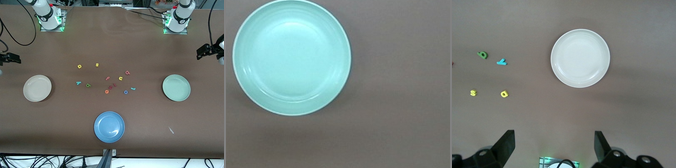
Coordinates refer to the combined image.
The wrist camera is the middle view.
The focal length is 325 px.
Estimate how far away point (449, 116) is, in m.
0.589
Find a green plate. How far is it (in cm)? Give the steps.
Location: (292, 57)
Edges: (249, 15), (333, 99)
Size in the image = sqrt((333 - 249)**2 + (99 - 15)**2) = 119 px
Actual size ~ 19.9 cm
Depth = focal length * actual size / size in the image = 325 * 19.9 / 119 = 54.3 cm
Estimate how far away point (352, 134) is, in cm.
59.1
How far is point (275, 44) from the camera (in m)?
0.558
